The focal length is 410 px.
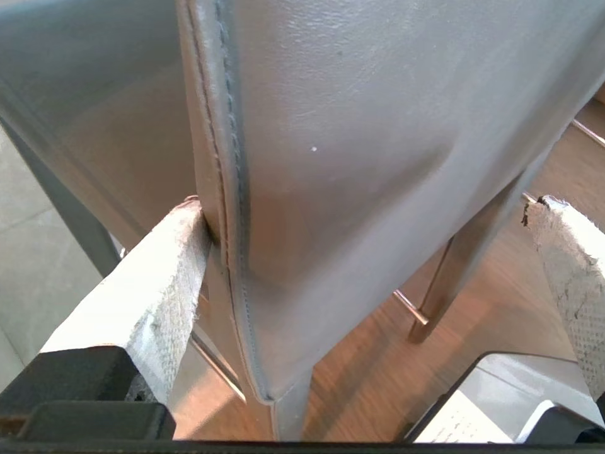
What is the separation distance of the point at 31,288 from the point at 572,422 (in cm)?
95.1

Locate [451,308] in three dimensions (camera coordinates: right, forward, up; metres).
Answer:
(0.324, 0.858, -0.177)

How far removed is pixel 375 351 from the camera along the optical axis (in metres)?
0.79

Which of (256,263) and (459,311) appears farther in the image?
(459,311)

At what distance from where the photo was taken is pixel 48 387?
0.07 metres

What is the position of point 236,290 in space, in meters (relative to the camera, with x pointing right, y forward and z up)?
(-0.020, 0.129, -0.020)

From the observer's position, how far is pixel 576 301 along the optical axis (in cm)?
9.6

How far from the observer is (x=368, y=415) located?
0.71 meters

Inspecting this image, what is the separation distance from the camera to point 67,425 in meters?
0.07

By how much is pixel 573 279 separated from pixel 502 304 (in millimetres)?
875

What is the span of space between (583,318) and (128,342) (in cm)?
10.2

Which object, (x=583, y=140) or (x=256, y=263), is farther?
(x=583, y=140)

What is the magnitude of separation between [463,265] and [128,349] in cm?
50.0

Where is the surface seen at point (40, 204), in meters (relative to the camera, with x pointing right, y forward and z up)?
(-0.585, 0.961, 0.049)

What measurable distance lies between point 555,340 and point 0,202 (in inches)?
49.33

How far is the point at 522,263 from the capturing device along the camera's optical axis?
946 mm

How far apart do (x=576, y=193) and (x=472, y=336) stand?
1.996 ft

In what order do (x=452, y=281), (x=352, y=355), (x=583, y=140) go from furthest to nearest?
(x=583, y=140) → (x=352, y=355) → (x=452, y=281)

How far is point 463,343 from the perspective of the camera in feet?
2.66

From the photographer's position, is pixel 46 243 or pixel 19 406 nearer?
pixel 19 406

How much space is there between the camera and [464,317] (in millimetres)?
847

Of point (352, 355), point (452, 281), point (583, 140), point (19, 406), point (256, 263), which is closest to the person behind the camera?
point (19, 406)

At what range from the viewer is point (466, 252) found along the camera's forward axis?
0.49 m
